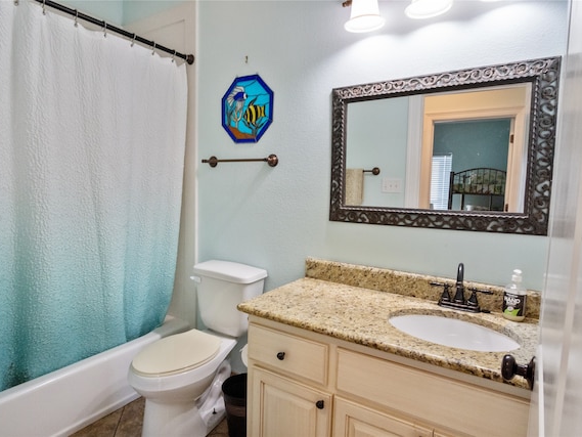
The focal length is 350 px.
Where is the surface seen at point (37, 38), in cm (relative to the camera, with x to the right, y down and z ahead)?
(-111, -79, 148)

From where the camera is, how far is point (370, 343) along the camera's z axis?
107cm

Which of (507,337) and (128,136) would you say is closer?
(507,337)

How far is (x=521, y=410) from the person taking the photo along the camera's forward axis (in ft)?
2.99

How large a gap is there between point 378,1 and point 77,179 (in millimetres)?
1631

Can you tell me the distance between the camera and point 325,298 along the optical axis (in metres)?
1.47

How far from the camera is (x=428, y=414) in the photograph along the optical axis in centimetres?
102

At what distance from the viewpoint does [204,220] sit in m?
2.22

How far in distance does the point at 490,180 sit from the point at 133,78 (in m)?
1.84

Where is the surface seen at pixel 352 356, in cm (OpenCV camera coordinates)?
(20, 45, 114)

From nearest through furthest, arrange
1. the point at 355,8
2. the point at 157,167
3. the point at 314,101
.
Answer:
the point at 355,8, the point at 314,101, the point at 157,167

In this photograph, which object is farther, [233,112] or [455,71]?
[233,112]

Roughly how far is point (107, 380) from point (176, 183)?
3.81 ft

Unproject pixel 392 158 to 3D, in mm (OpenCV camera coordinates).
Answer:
(448, -268, 1555)

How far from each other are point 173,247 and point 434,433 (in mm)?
1699

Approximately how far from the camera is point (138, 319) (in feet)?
6.71

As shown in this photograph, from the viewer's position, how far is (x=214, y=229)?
218 cm

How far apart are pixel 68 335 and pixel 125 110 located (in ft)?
3.95

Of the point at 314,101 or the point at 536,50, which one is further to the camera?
the point at 314,101

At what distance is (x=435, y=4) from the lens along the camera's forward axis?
1.33 m

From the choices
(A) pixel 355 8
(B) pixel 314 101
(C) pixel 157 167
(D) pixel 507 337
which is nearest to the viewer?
(D) pixel 507 337

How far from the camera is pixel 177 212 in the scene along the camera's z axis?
2.18 metres

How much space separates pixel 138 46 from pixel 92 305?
1433 millimetres
